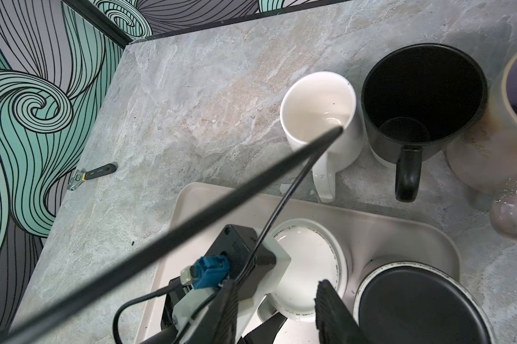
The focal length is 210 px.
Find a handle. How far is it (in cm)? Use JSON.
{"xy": [411, 153], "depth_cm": 17.4}
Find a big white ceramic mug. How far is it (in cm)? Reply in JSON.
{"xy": [318, 103], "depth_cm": 26.1}
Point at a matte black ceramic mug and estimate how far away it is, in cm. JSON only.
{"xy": [426, 89], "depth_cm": 21.8}
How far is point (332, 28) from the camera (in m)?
0.352
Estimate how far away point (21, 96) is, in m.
0.471
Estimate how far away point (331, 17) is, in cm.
35.9
